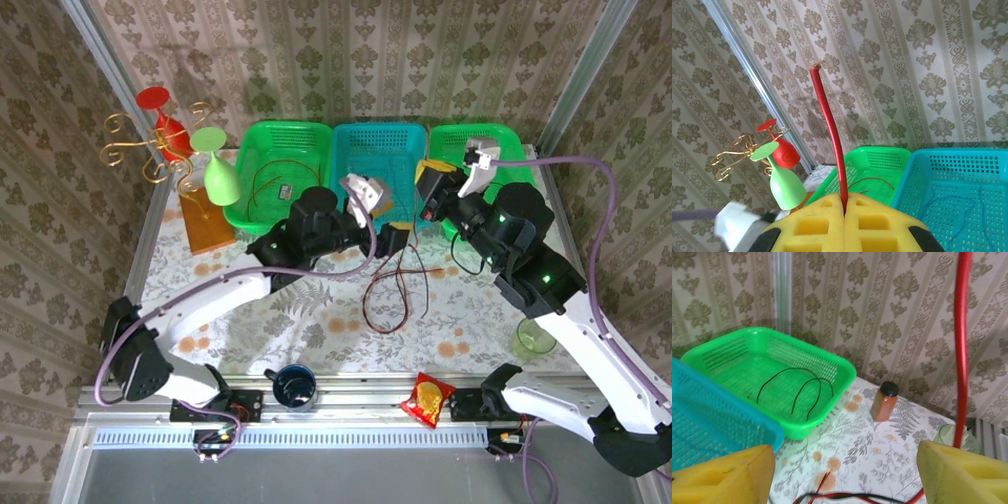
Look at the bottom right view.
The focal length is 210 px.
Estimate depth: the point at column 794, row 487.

About 0.377 m.

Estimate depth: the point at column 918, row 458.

About 0.093 m.

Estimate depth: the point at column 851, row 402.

About 0.577 m.

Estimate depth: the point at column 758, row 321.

About 0.693 m.

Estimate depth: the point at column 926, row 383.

About 0.636 m.

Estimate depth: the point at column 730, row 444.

About 0.416 m.

